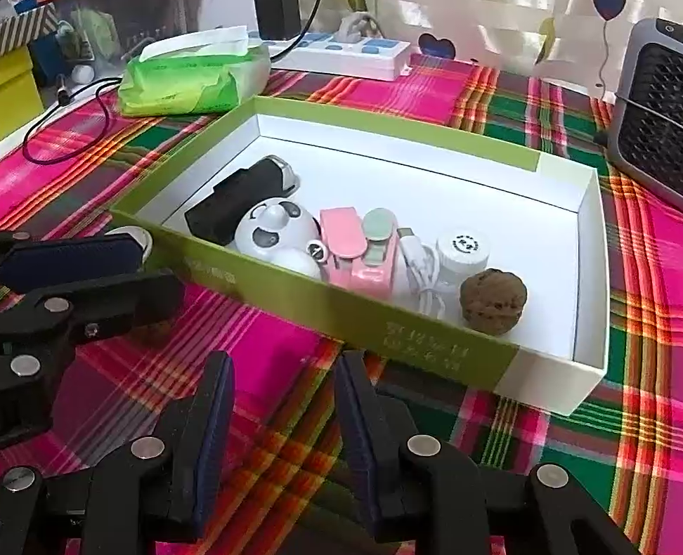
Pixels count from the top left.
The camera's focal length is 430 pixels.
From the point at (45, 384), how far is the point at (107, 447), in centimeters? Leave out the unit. 9.2
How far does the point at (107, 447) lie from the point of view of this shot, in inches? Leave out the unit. 5.9
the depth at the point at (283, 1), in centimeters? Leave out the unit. 41.3
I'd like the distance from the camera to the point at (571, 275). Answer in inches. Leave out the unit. 8.5
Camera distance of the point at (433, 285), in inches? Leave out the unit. 7.7
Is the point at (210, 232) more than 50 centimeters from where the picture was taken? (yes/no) no
